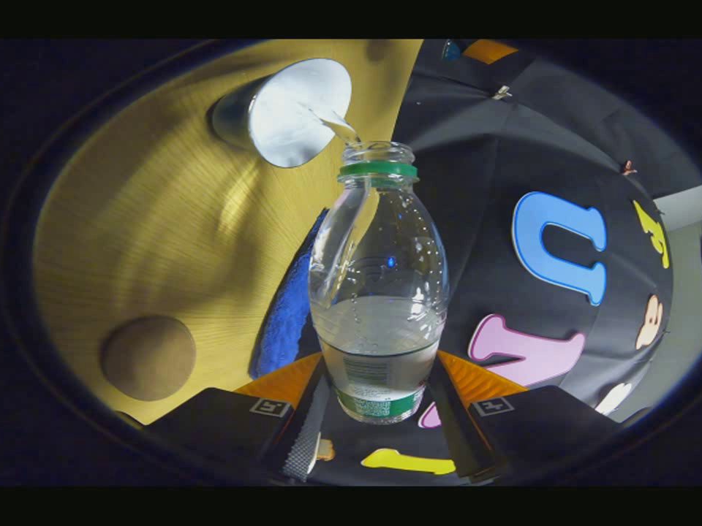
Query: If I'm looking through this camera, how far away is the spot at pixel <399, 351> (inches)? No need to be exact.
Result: That's 4 inches.
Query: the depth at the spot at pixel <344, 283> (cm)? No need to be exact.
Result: The camera is 9 centimetres from the spot at pixel <344, 283>.
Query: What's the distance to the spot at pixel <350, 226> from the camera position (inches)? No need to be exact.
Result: Around 4 inches.
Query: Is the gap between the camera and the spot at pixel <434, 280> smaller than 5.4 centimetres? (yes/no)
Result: no
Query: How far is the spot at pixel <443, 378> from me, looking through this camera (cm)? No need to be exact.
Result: The spot at pixel <443, 378> sits about 10 centimetres away.
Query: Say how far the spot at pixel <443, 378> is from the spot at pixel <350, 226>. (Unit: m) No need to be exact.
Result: It comes to 0.10 metres.
